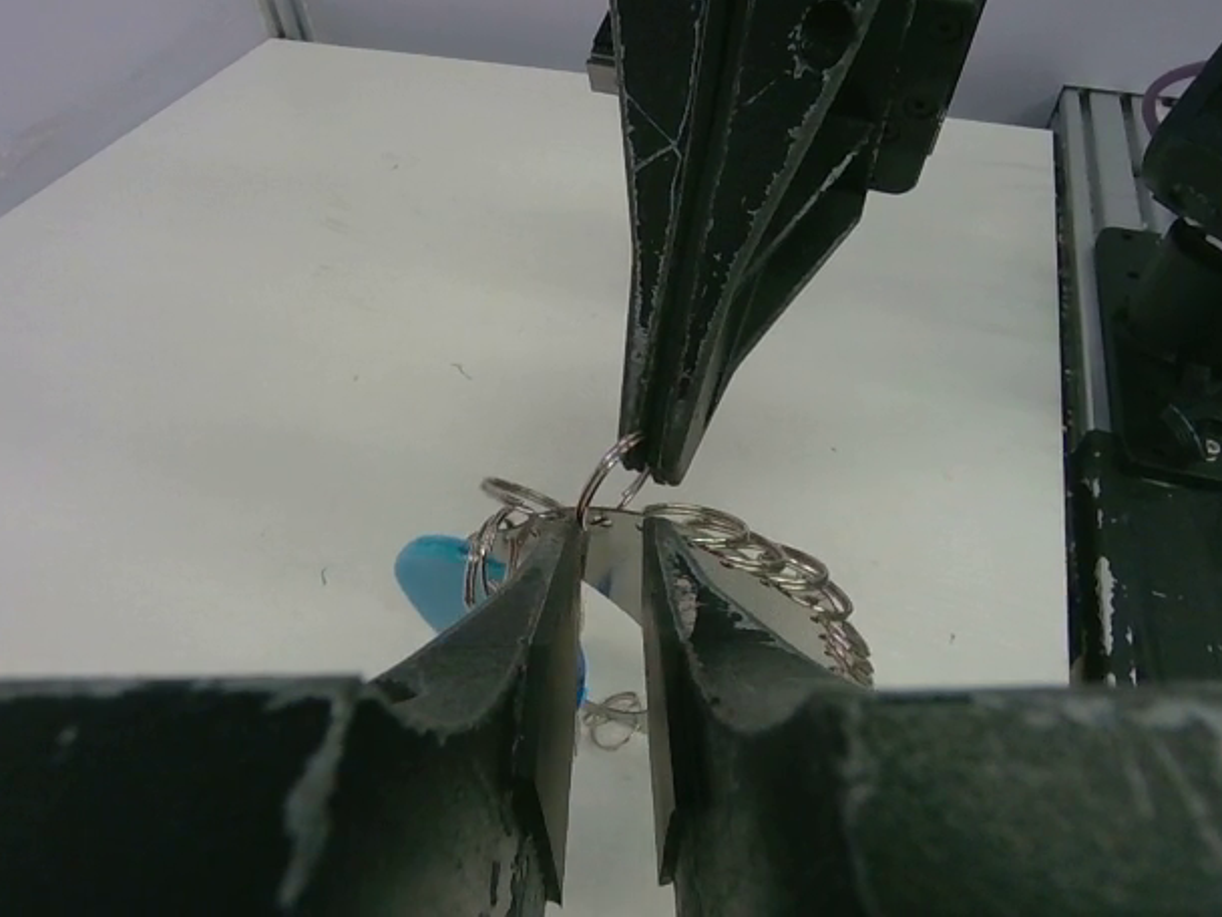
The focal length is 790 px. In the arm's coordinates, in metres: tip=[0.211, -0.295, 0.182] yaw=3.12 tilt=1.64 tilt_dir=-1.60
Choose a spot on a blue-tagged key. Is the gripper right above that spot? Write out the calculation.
Blue-tagged key: pixel (433, 560)
Spot straight below the gripper: (610, 543)
Gap right in the picture ≈ -0.044 m
Gap up in the picture ≈ 0.019 m (measured in the arm's xy plane; from this camera angle, the point appears below the landing spot)
Picture right, in the arm's axes = (cos(yaw), sin(yaw)) = (cos(3.12), sin(3.12)) = (-1.000, 0.022)
Picture up, in the arm's axes = (-sin(yaw), cos(yaw)) = (-0.022, -1.000)
Move = gap right · picture right + gap up · picture up = -0.044 · (-1.000, 0.022) + 0.019 · (-0.022, -1.000) = (0.044, -0.020) m
New position = tip + move = (0.211, -0.295) + (0.044, -0.020) = (0.255, -0.315) m
Length of the move = √(0.044² + (-0.020)²) = 0.048 m
Lined up (within 0.02 m)? 0.048 ≥ 0.02, so no
